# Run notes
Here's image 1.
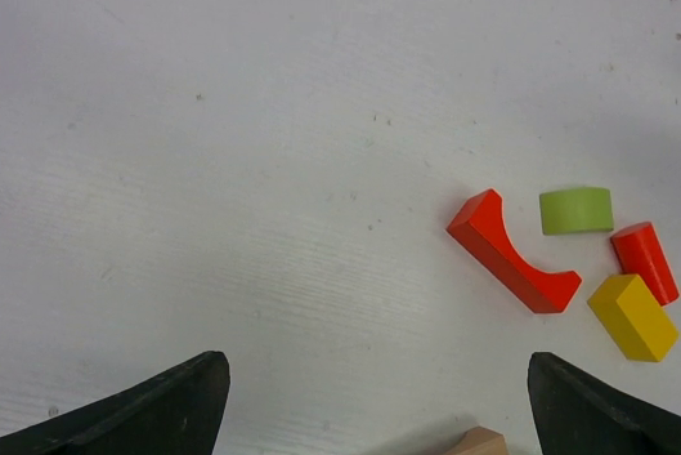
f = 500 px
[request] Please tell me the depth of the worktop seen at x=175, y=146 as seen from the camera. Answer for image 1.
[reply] 22.9 centimeters.
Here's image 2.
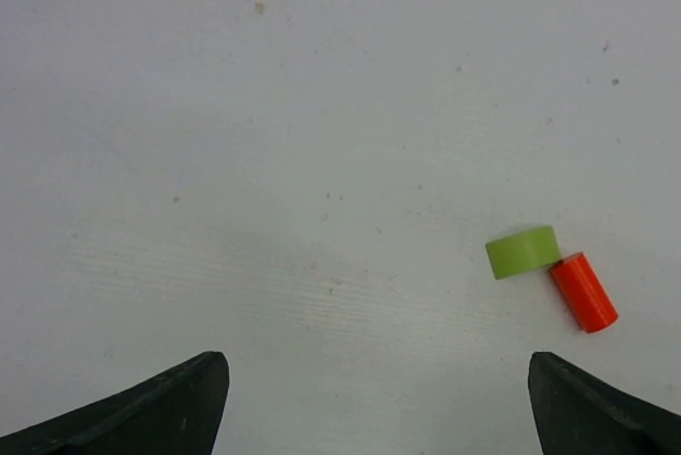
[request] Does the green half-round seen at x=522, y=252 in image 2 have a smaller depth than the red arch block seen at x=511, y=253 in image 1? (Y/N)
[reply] N.
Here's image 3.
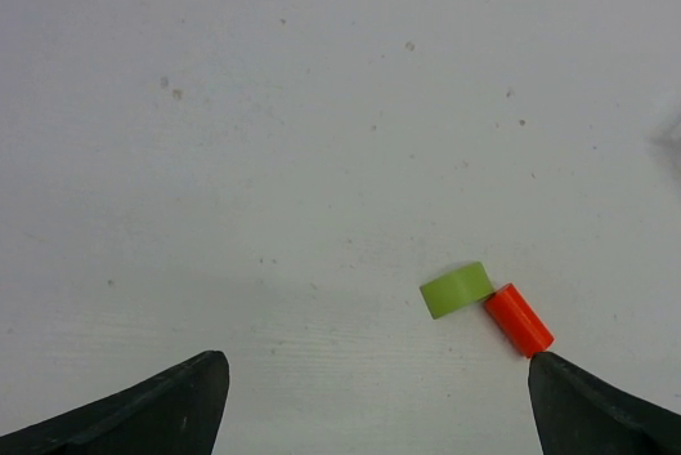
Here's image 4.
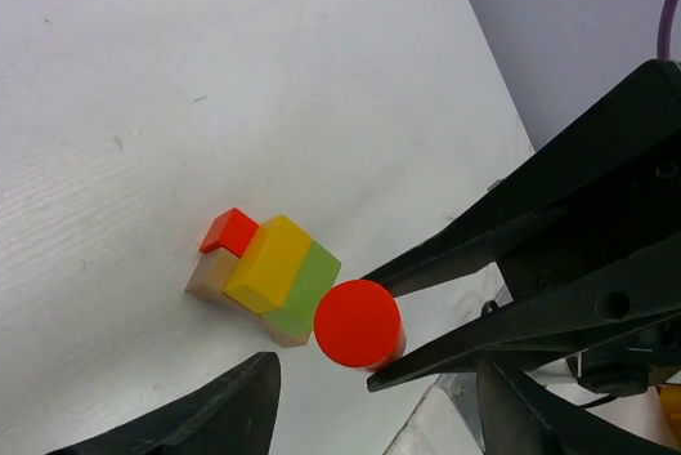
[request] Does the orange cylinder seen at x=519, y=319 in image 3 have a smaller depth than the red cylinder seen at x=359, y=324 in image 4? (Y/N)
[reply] N.
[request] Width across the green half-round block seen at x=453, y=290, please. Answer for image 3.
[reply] 2.7 centimeters.
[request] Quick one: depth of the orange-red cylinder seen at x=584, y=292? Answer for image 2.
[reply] 33.1 centimeters.
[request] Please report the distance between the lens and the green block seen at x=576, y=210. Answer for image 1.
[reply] 29.5 centimeters.
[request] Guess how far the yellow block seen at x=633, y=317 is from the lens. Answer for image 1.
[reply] 29.3 centimeters.
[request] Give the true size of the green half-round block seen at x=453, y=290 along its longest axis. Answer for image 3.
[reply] 4.8 centimeters.
